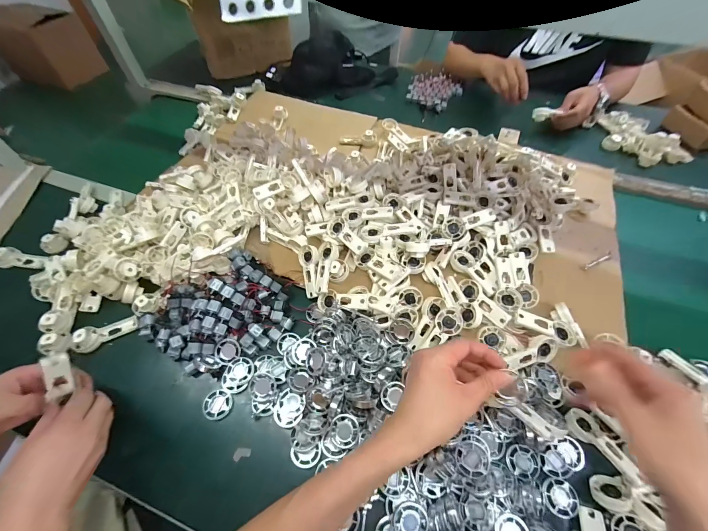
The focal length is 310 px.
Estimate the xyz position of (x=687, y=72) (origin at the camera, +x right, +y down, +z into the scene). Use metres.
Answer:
(1.678, -0.973, 1.545)

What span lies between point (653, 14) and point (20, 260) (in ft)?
9.61

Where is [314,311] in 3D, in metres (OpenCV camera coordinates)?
(-0.068, 0.080, 0.528)

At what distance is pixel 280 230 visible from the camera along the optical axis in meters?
0.61

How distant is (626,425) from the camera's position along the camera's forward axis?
28.7 cm

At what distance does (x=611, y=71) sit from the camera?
94.6 centimetres

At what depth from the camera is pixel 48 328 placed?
50.1cm

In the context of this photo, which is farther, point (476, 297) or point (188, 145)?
point (188, 145)

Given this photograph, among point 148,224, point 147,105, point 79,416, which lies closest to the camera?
point 79,416

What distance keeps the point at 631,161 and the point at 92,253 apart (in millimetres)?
1211

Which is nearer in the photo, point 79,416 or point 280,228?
point 79,416

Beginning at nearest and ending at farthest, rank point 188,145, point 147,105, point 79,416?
point 79,416 < point 188,145 < point 147,105

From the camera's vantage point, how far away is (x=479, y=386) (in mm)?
327

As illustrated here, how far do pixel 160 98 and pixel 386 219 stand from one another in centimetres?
108.7

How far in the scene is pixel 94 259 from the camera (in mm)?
543

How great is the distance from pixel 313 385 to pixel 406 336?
157 millimetres

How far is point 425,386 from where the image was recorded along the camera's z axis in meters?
0.32

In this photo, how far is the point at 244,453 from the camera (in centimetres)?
42.1

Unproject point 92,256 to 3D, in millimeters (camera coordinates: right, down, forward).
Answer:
(-482, -16, 565)

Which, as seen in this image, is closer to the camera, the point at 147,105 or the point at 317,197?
the point at 317,197

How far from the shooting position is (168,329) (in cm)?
48.8

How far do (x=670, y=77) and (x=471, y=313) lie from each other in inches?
85.85

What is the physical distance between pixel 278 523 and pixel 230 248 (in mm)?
413
